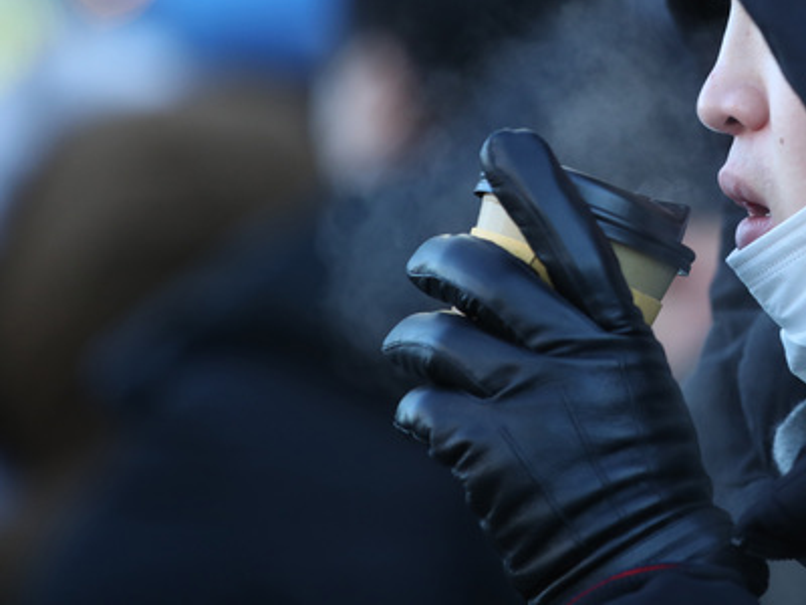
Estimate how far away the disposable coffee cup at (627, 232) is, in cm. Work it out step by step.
Opposite edges: (476, 185), (689, 273)
True size ≈ 8.5 cm
Apparent size = √((689 − 476)² + (273 − 185)²) = 230 px
Focal length ≈ 7710 px
Distance = focal length × true size ÷ apparent size = 7710 × 8.5 ÷ 230 = 284.9 cm
